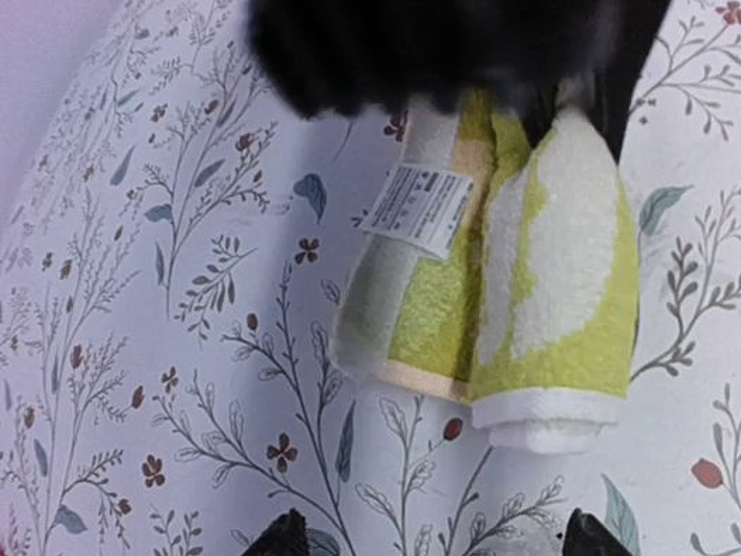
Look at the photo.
If a pan meant to centre the yellow-green terry towel at (513, 327) went the wrong way, which edge of the view would the yellow-green terry towel at (513, 327) drift toward, right or left? Right
Assuming grippers parked at each side edge of the image and the closer one picks things up, will the left gripper pick up the yellow-green terry towel at (513, 327)? No
